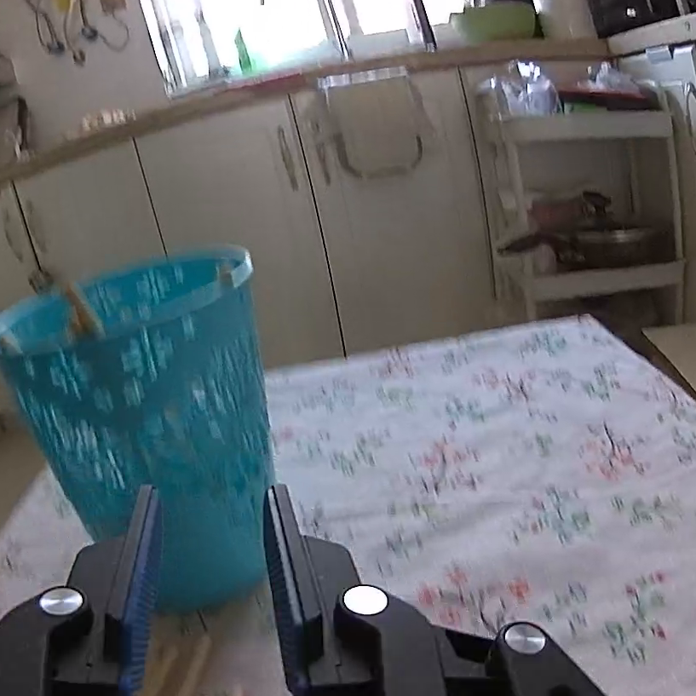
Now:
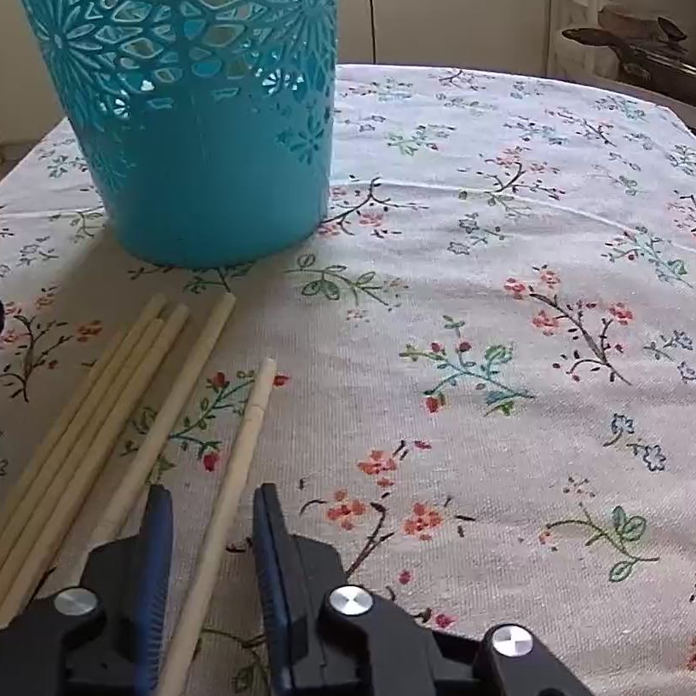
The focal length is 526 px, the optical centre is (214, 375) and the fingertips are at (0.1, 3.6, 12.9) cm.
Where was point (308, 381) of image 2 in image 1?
out of view
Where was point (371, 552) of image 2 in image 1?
out of view
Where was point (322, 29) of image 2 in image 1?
[253, 433]
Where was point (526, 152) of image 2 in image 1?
[451, 442]
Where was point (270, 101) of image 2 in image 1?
[219, 500]
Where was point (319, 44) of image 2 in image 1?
[252, 446]
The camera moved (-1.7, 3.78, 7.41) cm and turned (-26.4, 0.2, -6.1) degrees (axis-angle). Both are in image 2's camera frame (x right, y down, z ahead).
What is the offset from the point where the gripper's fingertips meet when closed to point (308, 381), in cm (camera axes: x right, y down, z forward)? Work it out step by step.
In image 1: out of view, so can't triangulate
Depth ≈ 15.7 cm
Right of the camera = (x - centre x) · depth / focal length = (308 - 214) · 15.7 / 526 = 2.8 cm
Down from the camera = (y - centre y) · depth / focal length = (381 - 375) · 15.7 / 526 = 0.2 cm
Offset = (right, down, depth) - fingertips = (2.8, 0.2, 15.7) - (0.1, 3.6, 12.9) = (2.7, -3.4, 2.8) cm
Between the fingers? no
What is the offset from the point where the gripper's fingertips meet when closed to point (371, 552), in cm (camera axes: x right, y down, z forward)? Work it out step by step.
In image 1: out of view, so can't triangulate
Depth ≈ 11.7 cm
Right of the camera ≈ 3.8 cm
Down from the camera ≈ 4.2 cm
Offset = (right, down, depth) - fingertips = (3.8, 4.2, 11.7) - (0.1, 3.6, 12.9) = (3.7, 0.6, -1.2) cm
Between the fingers? maybe
